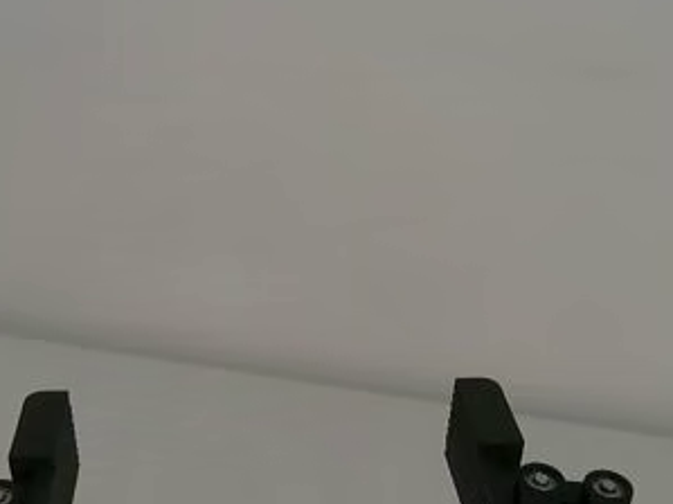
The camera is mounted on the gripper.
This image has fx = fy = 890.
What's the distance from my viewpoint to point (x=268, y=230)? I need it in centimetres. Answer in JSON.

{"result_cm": 44.4}

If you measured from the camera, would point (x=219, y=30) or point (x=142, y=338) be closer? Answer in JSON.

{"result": "point (x=219, y=30)"}

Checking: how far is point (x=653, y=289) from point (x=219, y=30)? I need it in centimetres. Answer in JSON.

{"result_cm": 23.4}

